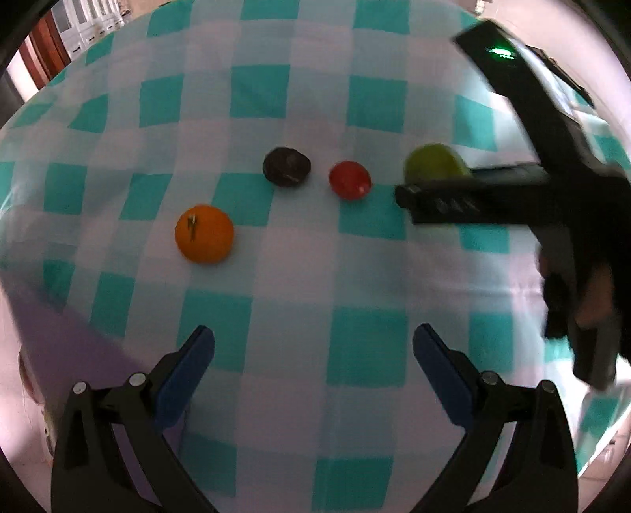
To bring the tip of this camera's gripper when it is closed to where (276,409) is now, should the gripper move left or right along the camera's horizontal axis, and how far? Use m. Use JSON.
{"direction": "left", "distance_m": 0.025}

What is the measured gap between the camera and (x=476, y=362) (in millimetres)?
149

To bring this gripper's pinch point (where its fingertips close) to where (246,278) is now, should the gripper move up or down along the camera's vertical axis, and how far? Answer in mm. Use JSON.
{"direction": "up", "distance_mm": 21}

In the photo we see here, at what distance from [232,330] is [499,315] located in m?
0.216

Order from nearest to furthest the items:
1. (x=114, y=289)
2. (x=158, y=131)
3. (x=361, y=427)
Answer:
(x=361, y=427) < (x=114, y=289) < (x=158, y=131)

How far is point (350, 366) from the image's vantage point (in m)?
0.150

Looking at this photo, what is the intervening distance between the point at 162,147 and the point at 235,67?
11.0cm

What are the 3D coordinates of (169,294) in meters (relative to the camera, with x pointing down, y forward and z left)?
(0.027, 0.163, 0.112)

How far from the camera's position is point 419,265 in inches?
6.95

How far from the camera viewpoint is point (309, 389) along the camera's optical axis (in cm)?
14.4

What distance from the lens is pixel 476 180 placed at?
0.090 meters

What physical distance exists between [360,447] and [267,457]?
6.4 cm

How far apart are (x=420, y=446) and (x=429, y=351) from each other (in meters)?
0.109

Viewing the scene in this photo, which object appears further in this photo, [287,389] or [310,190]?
[310,190]

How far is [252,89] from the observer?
0.180 m

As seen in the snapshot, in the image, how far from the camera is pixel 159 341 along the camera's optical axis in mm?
150

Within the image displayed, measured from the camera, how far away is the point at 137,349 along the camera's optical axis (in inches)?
5.73

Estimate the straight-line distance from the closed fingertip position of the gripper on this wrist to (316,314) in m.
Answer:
0.032

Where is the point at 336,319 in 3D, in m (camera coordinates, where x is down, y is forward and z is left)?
(0.041, 0.161, -0.015)

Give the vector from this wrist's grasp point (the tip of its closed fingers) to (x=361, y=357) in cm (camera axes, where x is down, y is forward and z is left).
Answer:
(3.1, 2.2, -3.2)

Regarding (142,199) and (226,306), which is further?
(142,199)

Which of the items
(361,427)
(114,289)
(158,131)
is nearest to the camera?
(361,427)

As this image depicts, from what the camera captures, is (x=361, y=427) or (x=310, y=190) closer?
(x=361, y=427)

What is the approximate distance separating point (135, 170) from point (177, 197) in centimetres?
7.6

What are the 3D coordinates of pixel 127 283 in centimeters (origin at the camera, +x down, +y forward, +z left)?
(2.1, 16.4, 16.2)

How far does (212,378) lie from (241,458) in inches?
2.53

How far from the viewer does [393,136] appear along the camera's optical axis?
19.7 cm
